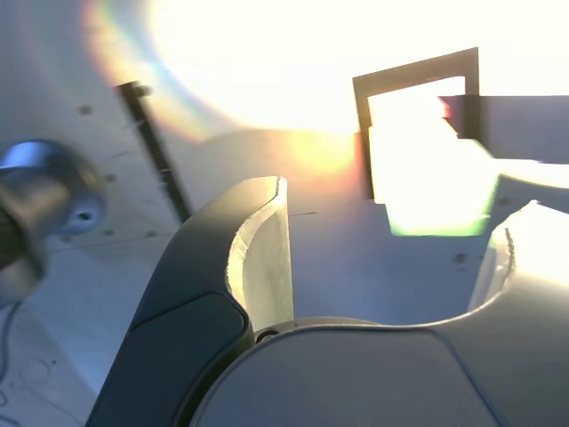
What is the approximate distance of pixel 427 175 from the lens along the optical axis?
0.957 feet

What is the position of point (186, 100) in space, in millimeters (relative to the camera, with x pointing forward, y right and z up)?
(294, -81, 97)

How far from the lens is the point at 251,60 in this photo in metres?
0.269

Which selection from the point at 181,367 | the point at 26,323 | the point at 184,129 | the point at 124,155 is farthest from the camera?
the point at 26,323

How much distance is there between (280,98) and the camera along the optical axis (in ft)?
0.920

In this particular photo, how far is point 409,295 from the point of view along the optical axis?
1.174ft

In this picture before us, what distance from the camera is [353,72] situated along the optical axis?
26.2 centimetres

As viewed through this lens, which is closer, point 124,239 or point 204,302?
point 204,302

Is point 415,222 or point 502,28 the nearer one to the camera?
point 502,28

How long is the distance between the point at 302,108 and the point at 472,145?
0.138 m

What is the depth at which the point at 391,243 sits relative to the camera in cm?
33.0

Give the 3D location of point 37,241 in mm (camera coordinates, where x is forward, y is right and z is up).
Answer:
(309, -220, -25)

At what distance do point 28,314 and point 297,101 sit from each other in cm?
47.7

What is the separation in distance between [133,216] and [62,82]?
13.9 cm

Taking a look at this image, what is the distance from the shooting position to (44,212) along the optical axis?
314 mm

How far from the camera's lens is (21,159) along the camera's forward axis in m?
0.335

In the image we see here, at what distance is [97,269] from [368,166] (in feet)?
1.101

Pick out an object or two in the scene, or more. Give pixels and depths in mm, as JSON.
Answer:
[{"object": "tape strip", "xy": [156, 151], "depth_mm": 323}, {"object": "red-orange cube", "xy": [449, 108], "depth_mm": 263}, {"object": "green cube", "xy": [436, 191], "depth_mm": 298}]
